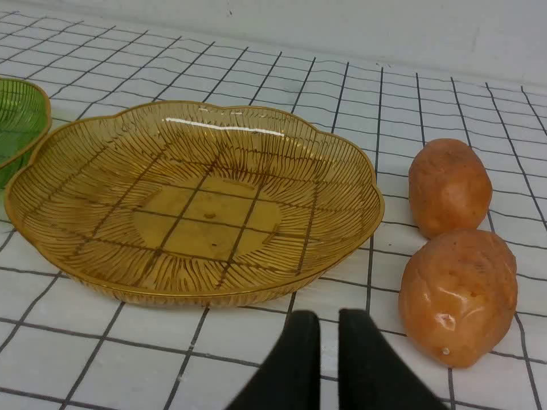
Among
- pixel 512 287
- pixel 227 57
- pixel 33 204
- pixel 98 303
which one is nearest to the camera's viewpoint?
pixel 512 287

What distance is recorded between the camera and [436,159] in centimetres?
38.3

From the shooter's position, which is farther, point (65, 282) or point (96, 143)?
point (96, 143)

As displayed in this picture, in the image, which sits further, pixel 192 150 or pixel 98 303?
pixel 192 150

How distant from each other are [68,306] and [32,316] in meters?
0.019

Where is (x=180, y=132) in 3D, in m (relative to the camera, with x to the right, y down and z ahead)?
(-0.081, -0.063, 0.463)

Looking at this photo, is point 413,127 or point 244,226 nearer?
point 244,226

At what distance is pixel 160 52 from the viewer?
2.224ft

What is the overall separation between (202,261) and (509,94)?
51.4cm

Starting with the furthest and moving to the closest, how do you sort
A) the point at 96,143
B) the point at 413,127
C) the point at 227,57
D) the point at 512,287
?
the point at 227,57, the point at 413,127, the point at 96,143, the point at 512,287

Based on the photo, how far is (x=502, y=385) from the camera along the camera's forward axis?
28.1cm

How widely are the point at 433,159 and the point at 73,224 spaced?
26.4 centimetres

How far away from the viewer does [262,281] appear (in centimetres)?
33.7

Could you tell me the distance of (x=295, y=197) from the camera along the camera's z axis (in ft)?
1.391

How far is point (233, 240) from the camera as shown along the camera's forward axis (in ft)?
1.224

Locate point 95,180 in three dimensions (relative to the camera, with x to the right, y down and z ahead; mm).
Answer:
(-138, -19, 417)

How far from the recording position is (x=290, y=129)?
1.504 ft

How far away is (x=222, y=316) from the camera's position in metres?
0.310

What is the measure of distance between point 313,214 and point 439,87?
358 mm

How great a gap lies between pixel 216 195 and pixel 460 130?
30.1 centimetres

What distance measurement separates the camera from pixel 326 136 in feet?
1.448

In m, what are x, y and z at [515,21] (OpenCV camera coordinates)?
(0.313, -0.238, 0.656)

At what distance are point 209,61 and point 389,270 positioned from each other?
1.353ft
